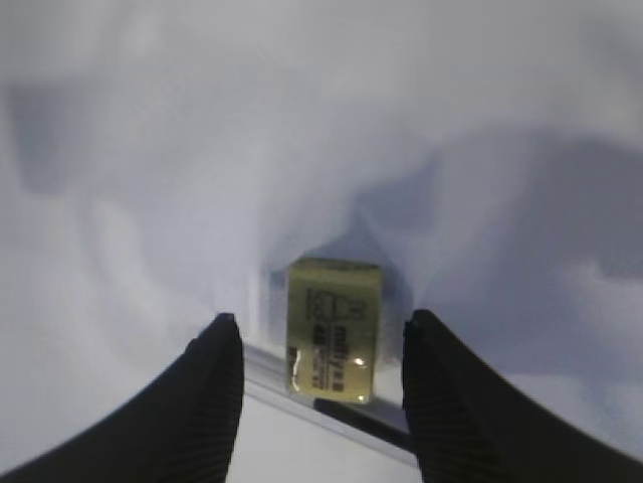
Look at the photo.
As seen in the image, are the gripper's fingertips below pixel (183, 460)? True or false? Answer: False.
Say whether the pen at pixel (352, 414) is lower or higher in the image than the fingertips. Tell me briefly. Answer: In the image, the pen at pixel (352, 414) appears lower than the fingertips.
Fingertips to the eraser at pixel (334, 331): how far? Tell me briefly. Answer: Measured at the fingertips, my distance to the eraser at pixel (334, 331) is 0.006 metres.
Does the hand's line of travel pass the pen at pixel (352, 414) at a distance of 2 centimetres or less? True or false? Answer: False
